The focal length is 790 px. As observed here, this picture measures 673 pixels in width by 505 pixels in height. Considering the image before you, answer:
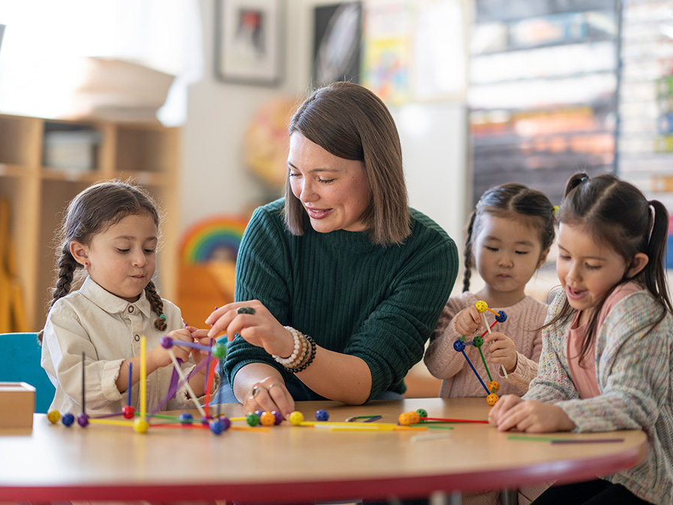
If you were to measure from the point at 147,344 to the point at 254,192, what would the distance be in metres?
3.20

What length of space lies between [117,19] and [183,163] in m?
0.85

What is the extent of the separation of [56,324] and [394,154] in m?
0.72

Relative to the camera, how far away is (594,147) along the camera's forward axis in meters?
3.73

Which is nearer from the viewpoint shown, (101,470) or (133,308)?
(101,470)

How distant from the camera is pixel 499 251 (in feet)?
5.72

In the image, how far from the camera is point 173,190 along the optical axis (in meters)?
4.03

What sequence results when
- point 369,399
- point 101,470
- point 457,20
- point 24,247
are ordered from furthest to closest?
point 457,20, point 24,247, point 369,399, point 101,470

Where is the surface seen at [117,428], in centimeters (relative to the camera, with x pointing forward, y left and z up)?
(113, 31, -25)

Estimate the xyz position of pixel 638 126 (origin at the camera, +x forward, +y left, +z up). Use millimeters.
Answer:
(3573, -1371, 573)

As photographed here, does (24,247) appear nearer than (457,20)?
Yes

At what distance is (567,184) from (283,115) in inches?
133

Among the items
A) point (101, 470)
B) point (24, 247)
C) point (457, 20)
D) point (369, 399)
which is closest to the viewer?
point (101, 470)

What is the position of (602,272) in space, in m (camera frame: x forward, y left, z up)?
(1.22, -0.41, -0.03)

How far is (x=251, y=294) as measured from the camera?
159cm

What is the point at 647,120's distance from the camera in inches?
139

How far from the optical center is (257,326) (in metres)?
1.23

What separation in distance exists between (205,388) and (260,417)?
292mm

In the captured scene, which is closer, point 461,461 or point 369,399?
point 461,461

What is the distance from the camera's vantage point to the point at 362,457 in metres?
0.94

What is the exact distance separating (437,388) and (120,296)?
2763mm

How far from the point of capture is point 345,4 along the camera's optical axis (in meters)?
4.68

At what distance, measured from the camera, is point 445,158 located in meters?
4.29
